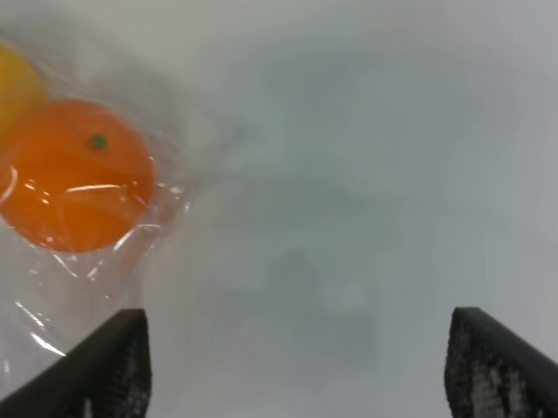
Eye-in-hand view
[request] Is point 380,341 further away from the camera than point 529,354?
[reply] Yes
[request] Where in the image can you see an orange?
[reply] 77,172
